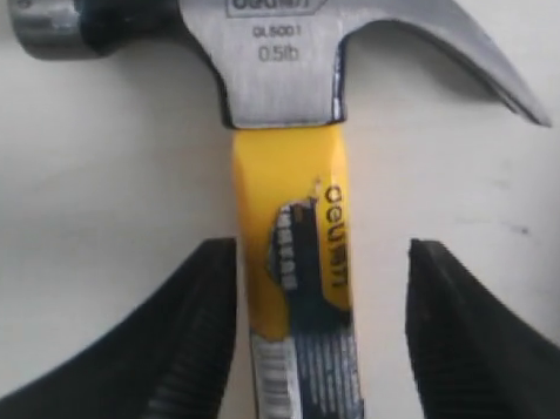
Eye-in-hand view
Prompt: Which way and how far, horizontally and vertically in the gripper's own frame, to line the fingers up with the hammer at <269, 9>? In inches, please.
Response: Move the gripper 0.4 in left and 2.2 in up.

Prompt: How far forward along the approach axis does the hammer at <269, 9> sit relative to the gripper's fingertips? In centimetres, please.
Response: 0.6 cm from the fingertips.

